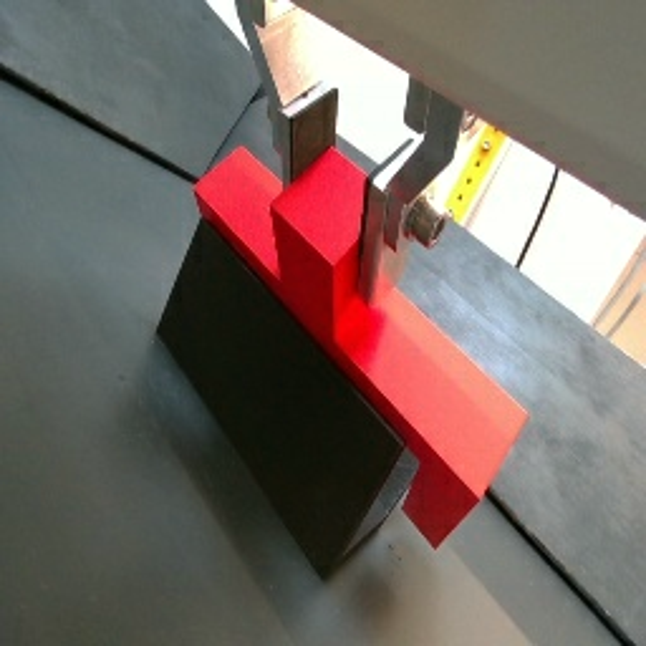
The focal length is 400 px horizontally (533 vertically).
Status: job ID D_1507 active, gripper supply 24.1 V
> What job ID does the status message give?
The job ID is D_1507.
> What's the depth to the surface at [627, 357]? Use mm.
387
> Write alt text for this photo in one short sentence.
Two metal gripper fingers on either side of a red block that sits on a black block.
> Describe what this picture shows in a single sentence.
Seen from a tilted camera, a gripper's metal fingers straddle the raised part of a red block resting against a black block on a dark grey surface, with a bright area and a yellow strip with dark dots behind.
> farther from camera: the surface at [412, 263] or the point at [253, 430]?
surface at [412, 263]
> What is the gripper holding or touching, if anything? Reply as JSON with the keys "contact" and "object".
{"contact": true, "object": "red block"}
